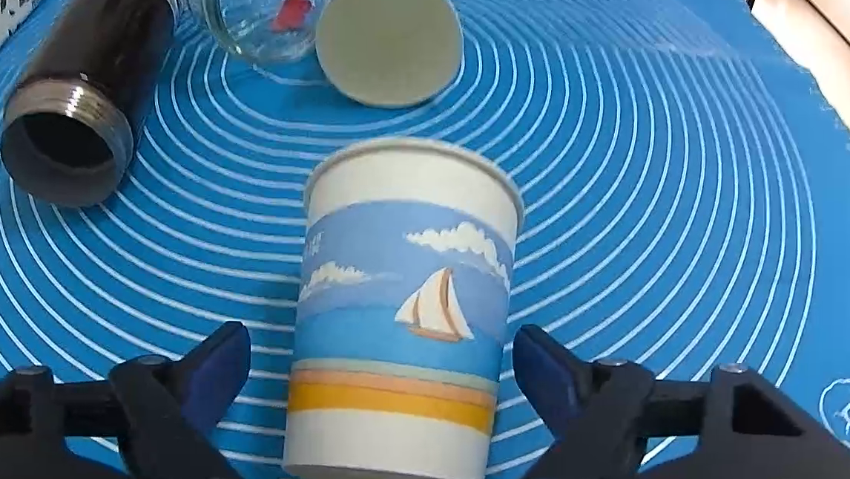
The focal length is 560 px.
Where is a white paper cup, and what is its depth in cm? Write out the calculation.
Location: (413, 223)
Endpoints: (299, 304), (506, 321)
Apparent span = sqrt((506 - 299)**2 + (321 - 304)**2) = 208 px
Real span ~ 5.2 cm
Distance from the camera = focal length * real span / apparent span = 560 * 5.2 / 208 = 14.0 cm
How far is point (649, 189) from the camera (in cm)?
23.6
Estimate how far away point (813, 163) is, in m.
0.252
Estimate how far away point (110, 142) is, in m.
0.204
